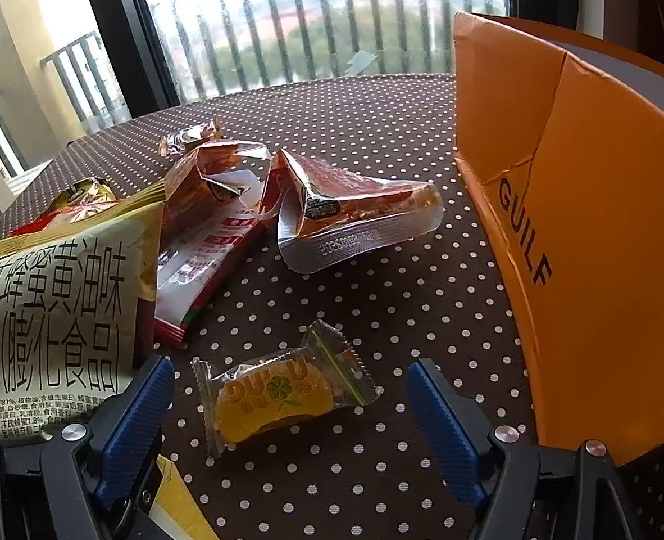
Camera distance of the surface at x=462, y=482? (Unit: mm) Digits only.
68
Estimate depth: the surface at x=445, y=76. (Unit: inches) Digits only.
15.2
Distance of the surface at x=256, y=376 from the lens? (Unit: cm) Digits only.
11.3
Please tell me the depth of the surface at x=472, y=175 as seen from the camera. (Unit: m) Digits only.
0.202
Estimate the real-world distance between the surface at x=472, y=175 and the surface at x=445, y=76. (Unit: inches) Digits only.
10.8
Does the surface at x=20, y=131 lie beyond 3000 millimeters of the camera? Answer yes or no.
No.
